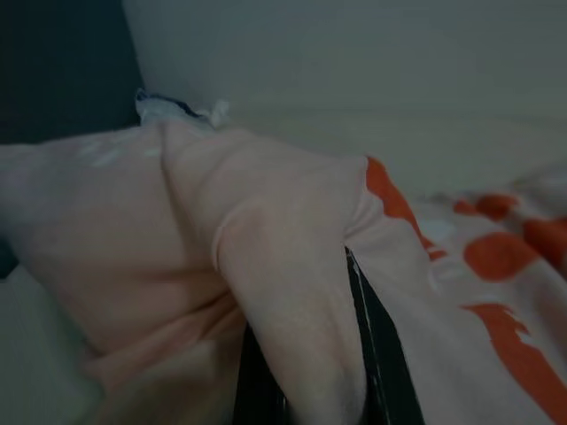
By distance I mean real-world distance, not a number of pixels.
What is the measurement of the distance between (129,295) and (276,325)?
0.078 m

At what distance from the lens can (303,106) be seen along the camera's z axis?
0.902 m

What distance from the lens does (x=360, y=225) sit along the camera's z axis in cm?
12.5

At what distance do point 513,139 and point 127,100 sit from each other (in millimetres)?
904

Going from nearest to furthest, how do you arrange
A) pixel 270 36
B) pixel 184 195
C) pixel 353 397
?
pixel 353 397, pixel 184 195, pixel 270 36

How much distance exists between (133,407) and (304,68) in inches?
33.45

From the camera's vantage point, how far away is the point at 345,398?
0.061 metres

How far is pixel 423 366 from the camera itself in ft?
0.288

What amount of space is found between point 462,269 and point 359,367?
0.139 meters

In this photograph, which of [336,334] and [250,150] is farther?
[250,150]

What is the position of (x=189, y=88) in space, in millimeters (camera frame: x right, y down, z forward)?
(-244, -306, 903)

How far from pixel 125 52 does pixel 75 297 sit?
862 millimetres

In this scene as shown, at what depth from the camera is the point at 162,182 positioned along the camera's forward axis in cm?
12.2

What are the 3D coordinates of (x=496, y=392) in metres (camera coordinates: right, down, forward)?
(0.055, 0.048, 0.095)

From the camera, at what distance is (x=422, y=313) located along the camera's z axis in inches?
4.24

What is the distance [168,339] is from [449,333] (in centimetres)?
8.8

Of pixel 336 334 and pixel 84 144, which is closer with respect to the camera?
pixel 336 334

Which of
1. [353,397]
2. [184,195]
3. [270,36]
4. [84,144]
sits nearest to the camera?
[353,397]

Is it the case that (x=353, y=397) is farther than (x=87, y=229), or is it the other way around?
(x=87, y=229)

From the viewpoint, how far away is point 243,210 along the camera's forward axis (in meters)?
0.081

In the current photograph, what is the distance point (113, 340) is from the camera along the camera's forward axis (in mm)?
124

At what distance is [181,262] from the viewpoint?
115 mm

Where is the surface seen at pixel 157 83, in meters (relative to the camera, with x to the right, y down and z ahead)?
(-0.324, -0.317, 0.904)
